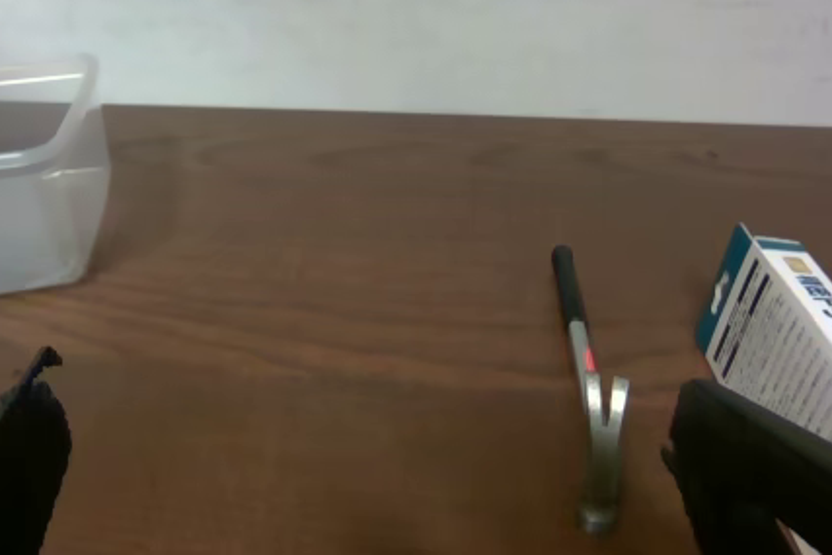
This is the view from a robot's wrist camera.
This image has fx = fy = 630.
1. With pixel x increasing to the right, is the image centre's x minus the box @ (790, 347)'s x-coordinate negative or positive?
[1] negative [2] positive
[1] negative
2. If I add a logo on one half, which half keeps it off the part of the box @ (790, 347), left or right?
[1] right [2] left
[2] left
